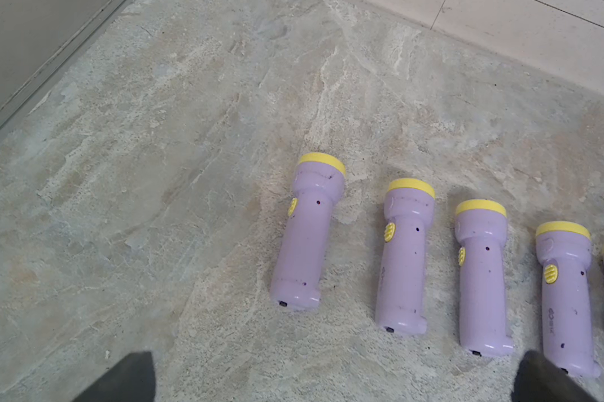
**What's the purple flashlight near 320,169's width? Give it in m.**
0.033m

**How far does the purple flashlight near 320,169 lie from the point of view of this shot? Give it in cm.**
32.2cm

